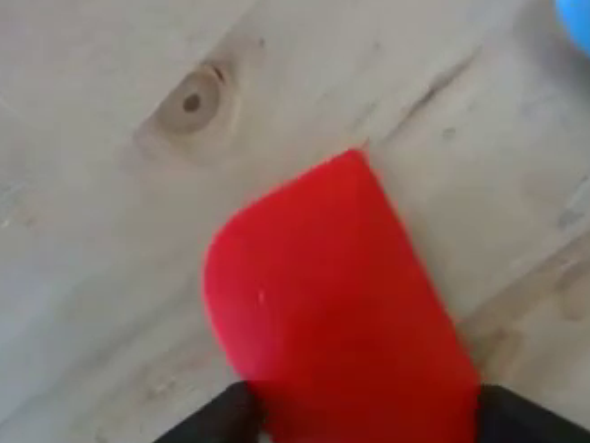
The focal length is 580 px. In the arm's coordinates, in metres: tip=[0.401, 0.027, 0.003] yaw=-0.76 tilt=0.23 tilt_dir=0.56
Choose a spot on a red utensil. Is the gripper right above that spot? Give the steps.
Red utensil: at (334, 327)
Spot straight below the gripper: (370, 408)
Offset right in the picture ≈ -0.008 m
Offset up in the picture ≈ 0.019 m
Picture right, in the arm's axes = (cos(yaw), sin(yaw)) = (cos(-0.76), sin(-0.76)) = (0.725, -0.689)
Picture up, in the arm's axes = (-sin(yaw), cos(yaw)) = (0.689, 0.725)
Move = offset right × picture right + offset up × picture up = -0.008 × (0.725, -0.689) + 0.019 × (0.689, 0.725) = (0.007, 0.019) m
New position = tip + move = (0.401, 0.027) + (0.007, 0.019) = (0.408, 0.046) m
Length of the move = √(0.007² + 0.019²) = 0.02025 m
Lined up (within 0.02 m)? 0.02025 ≥ 0.02, so no
